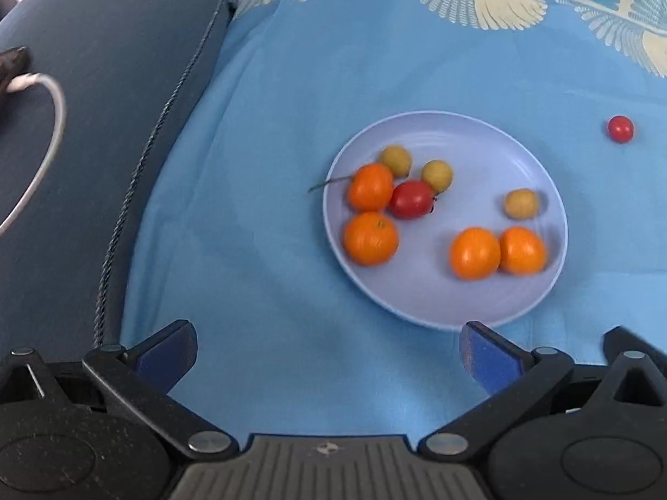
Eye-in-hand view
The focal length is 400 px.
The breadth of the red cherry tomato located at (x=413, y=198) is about three centimetres.
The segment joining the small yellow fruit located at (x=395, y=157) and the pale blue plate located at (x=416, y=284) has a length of ten centimetres.
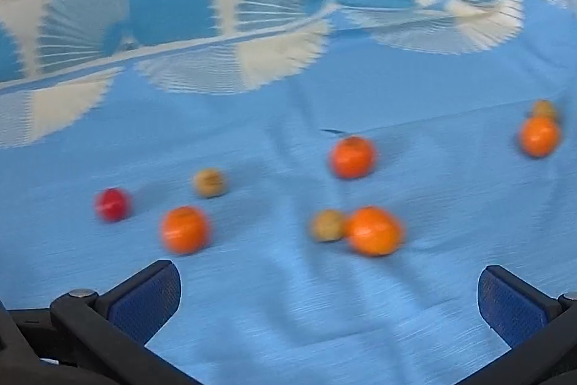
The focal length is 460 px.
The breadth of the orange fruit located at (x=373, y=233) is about four centimetres.
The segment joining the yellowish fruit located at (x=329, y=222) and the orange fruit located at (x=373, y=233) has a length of four centimetres.
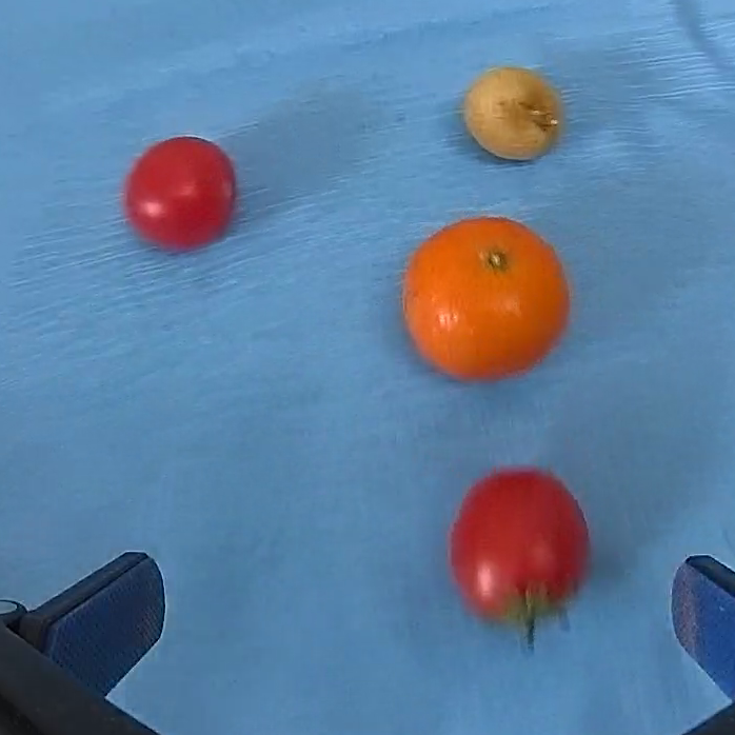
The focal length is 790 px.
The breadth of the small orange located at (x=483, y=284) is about four centimetres.
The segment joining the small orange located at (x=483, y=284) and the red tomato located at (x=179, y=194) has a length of eight centimetres.
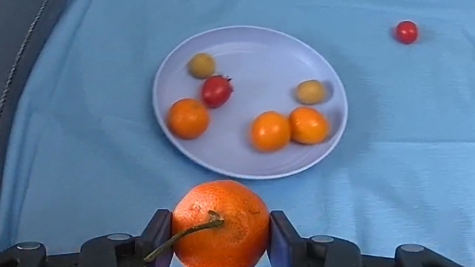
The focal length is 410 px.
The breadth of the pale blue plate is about twenty centimetres.
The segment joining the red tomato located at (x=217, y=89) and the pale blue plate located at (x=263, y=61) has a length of eight centimetres.
